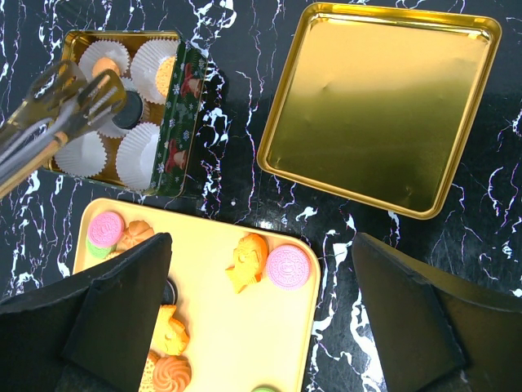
Which side is the gold tin located at (381, 86) on compared to the pink cookie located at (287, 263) in the image, right or left?
Answer: right
Is the yellow tray located at (249, 335) offset to the right relative to the end effector? Write 1 for yes and 0 for no.
Answer: 0
Which way does the pink cookie have to go in the picture to reach the gold tin located at (381, 86)? Up or down?
Answer: up
Compared to the yellow tray located at (249, 335), is the pink cookie down or up on screen?
Answer: up
